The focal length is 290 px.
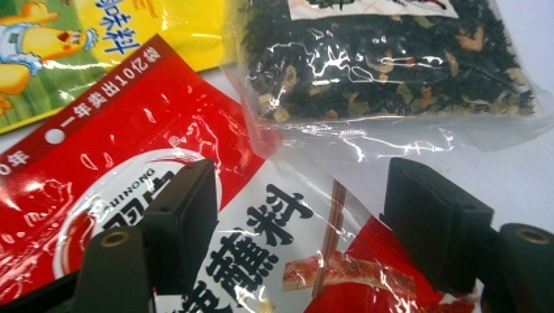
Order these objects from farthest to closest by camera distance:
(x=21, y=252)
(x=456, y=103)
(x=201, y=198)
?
(x=456, y=103)
(x=21, y=252)
(x=201, y=198)

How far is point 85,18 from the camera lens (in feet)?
0.578

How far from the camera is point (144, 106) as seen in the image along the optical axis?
0.156 metres

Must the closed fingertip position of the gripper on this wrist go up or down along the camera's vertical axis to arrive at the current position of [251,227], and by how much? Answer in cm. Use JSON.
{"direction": "down", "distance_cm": 2.6}

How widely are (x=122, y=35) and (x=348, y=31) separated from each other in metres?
0.134

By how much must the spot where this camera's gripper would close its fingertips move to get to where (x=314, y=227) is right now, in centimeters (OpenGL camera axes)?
(0.8, -2.5, -1.5)

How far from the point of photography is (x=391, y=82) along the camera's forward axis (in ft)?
0.484

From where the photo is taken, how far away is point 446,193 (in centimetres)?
7.4

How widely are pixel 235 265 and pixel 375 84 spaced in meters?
0.113

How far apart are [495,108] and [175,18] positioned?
0.195 metres

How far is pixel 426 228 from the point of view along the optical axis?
0.253ft

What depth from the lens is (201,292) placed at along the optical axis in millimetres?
123

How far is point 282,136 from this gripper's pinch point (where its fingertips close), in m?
0.042

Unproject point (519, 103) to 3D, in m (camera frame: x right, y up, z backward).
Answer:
(0.134, 0.029, -0.156)

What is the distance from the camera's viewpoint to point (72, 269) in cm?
12.8

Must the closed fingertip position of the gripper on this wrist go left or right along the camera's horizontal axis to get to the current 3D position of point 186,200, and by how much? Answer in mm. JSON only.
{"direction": "left", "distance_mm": 33}

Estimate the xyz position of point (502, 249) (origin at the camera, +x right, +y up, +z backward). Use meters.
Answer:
(0.048, -0.020, -0.060)

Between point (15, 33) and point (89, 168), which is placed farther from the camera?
point (15, 33)

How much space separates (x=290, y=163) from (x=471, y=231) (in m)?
0.092

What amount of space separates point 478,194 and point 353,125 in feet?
0.250

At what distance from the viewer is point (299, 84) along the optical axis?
14.7 centimetres

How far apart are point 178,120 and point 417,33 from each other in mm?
140

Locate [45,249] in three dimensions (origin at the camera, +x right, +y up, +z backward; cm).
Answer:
(-10.6, -4.3, -13.0)

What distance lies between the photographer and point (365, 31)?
15.3 cm

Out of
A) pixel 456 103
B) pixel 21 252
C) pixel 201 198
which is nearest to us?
pixel 201 198

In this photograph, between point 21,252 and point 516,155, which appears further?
point 516,155

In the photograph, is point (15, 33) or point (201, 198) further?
point (15, 33)
